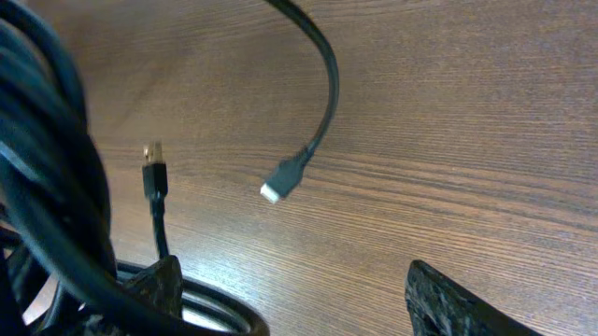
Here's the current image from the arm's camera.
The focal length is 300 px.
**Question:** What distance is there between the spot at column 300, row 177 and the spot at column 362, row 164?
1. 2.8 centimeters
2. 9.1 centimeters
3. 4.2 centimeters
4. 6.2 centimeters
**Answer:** 4

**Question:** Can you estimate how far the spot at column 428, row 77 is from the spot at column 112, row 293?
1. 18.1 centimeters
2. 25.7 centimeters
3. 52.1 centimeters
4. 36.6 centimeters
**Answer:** 2

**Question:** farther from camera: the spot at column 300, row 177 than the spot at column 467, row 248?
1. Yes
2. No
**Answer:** 1

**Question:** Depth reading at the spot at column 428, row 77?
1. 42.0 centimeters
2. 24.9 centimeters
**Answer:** 2

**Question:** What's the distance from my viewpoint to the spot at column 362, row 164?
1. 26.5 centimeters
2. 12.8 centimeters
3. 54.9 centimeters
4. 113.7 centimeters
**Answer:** 1

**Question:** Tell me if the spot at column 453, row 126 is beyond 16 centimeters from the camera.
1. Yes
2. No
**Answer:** 1

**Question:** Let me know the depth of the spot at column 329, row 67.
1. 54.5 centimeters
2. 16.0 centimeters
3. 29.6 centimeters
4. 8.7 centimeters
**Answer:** 3

